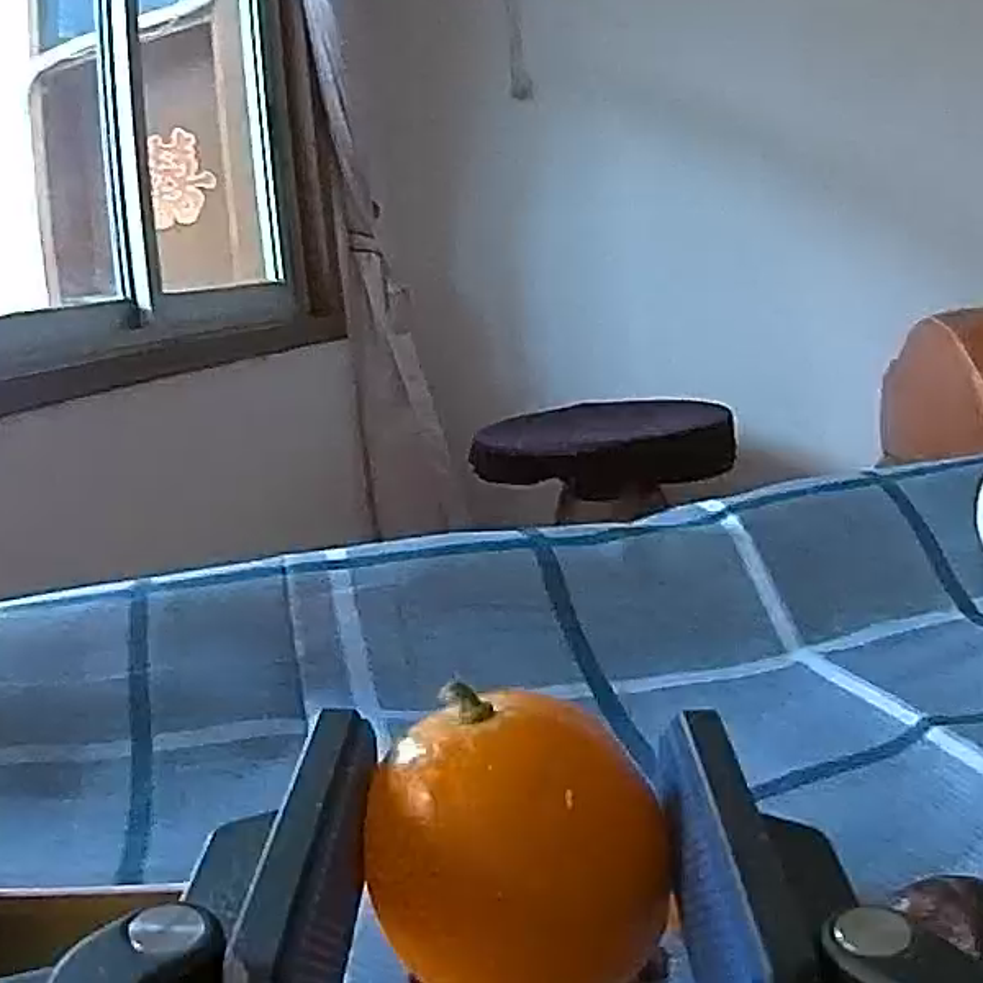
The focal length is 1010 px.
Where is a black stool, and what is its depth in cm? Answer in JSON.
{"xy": [611, 452], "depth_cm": 220.4}
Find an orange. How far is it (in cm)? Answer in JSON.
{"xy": [511, 831], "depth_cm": 9.7}
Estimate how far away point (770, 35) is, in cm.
236.9
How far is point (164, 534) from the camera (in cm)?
182.1
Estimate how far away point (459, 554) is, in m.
0.507
